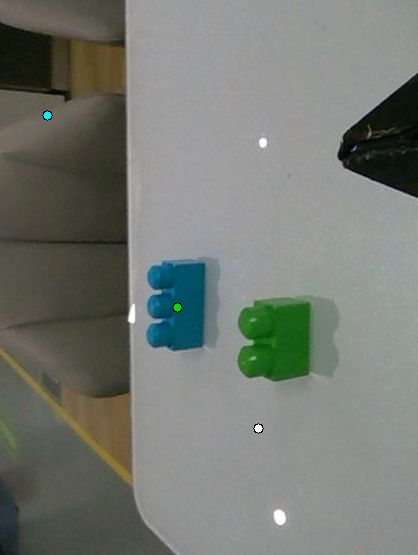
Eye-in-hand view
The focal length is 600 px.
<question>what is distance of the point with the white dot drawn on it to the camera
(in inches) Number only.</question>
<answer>23.8</answer>
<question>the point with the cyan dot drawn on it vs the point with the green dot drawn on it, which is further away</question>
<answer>point with the cyan dot drawn on it</answer>
